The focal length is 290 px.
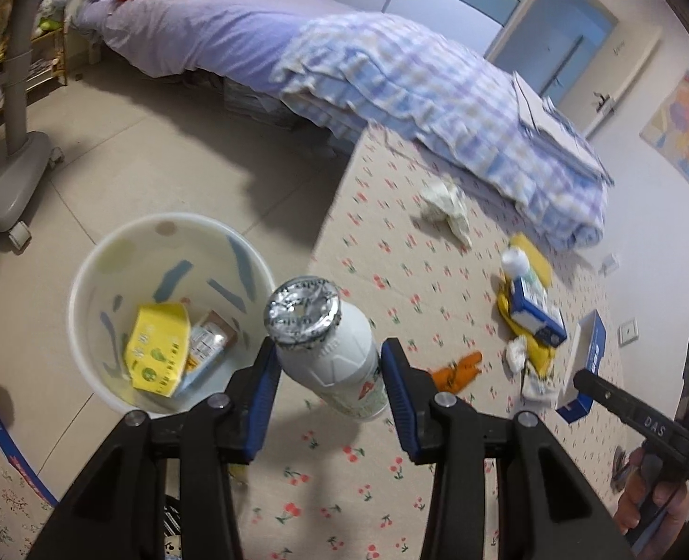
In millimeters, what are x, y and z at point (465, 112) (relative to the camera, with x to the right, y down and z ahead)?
(203, -274, 388)

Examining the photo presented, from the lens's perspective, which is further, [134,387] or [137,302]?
[137,302]

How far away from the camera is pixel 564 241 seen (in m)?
0.445

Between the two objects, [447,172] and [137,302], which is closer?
[137,302]

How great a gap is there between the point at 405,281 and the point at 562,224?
1.270 feet

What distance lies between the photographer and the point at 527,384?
0.286 m

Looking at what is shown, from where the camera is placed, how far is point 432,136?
41.1 cm

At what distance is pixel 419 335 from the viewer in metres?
0.264

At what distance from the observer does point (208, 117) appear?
0.762 meters

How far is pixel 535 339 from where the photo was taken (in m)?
0.292

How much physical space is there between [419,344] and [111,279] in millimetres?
301

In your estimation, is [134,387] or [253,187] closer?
[134,387]

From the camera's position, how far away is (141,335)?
0.250 metres

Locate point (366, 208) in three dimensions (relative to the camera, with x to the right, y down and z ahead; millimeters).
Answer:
(26, -81, 322)

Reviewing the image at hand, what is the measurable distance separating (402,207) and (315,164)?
22.09 inches

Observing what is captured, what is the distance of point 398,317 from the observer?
0.265m

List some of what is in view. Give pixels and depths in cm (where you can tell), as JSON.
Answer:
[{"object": "white bin", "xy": [84, 316], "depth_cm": 16.4}, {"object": "orange peel", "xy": [457, 372], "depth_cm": 23.9}, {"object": "white plastic bottle", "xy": [330, 349], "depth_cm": 8.9}, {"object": "grey wheeled stand", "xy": [9, 166]}, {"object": "yellow carton", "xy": [157, 351], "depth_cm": 26.1}, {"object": "checked quilt", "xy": [418, 91], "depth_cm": 39.7}]

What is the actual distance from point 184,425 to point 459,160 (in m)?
0.481
